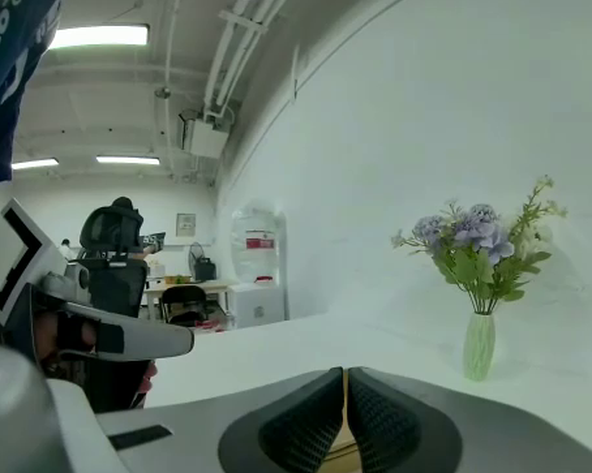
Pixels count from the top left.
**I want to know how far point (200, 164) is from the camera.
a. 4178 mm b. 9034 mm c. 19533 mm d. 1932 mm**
a

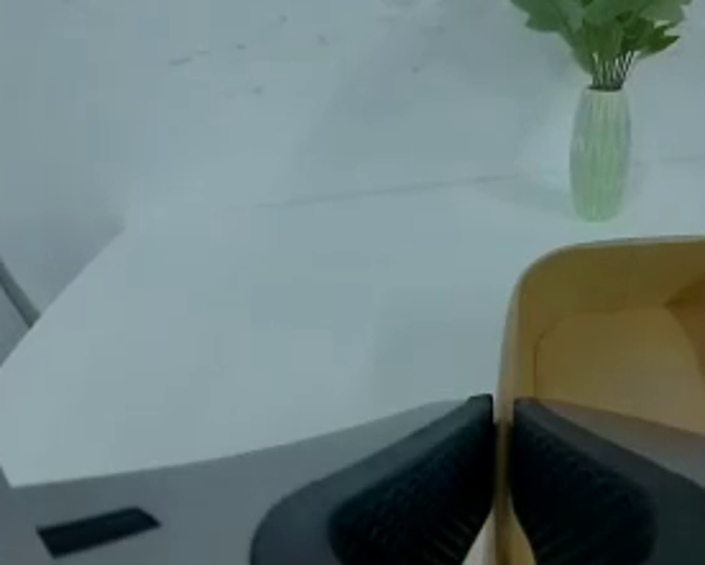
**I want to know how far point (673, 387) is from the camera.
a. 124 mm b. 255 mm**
a

